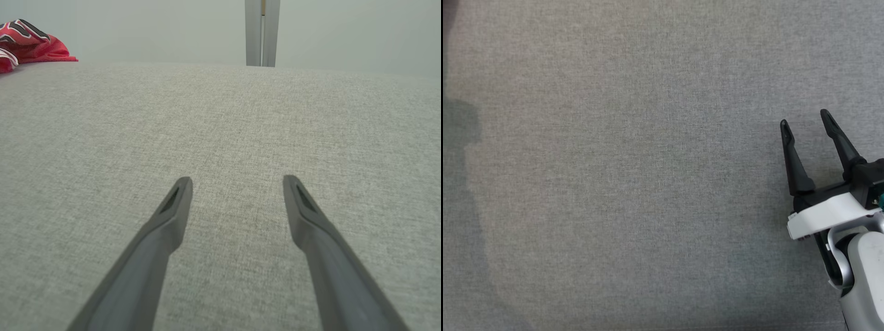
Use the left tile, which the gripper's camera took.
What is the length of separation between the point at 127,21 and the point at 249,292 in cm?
70.2

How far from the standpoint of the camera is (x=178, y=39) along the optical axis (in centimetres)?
58.2

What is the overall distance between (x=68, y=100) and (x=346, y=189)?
0.26 metres

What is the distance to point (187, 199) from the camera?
9.8cm

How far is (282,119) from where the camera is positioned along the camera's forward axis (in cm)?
17.9

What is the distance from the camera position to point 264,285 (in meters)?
0.10

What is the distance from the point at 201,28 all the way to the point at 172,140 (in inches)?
19.48

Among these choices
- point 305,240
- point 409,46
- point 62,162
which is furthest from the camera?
point 409,46

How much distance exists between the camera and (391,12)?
1.366 feet

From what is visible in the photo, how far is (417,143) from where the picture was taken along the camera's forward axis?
149mm

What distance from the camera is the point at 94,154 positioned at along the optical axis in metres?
0.17

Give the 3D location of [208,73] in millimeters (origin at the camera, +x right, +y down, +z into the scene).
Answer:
(-13, -109, 265)

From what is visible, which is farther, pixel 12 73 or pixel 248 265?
pixel 12 73

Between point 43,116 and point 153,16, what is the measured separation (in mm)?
477

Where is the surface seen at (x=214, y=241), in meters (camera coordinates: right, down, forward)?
(-0.003, 0.037, 0.112)

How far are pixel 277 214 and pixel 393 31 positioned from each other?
0.54m

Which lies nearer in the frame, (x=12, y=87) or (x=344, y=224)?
(x=344, y=224)

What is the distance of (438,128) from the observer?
16.0 cm

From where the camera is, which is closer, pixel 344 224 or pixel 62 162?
pixel 344 224

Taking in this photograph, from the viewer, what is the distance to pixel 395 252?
100 millimetres

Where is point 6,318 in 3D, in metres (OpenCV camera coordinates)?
(-0.094, 0.067, 0.097)

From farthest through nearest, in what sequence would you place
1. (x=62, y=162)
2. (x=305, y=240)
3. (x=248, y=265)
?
(x=62, y=162) > (x=248, y=265) > (x=305, y=240)

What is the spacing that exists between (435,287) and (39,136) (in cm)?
27.2
